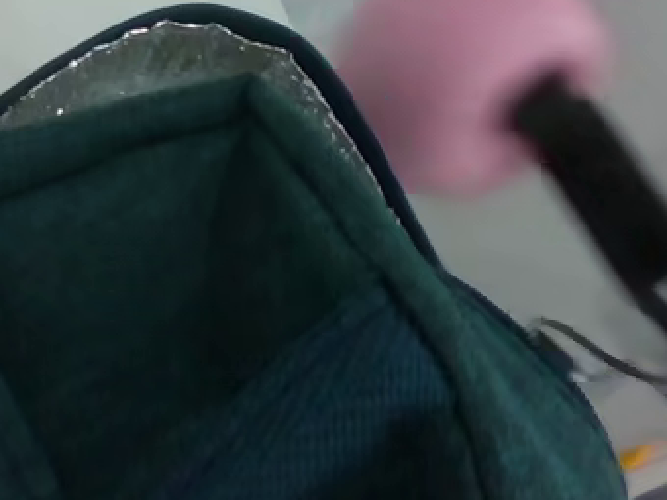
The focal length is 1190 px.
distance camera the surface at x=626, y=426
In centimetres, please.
180.8 centimetres, roughly.

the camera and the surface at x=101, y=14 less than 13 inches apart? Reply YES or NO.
NO

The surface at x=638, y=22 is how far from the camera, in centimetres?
About 157.4 centimetres from the camera.

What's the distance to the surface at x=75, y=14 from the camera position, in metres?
About 0.580 metres from the camera.

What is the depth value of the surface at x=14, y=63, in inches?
Somewhere near 20.0 inches.

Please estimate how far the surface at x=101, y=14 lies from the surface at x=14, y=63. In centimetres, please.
I'd say 10.7 centimetres.

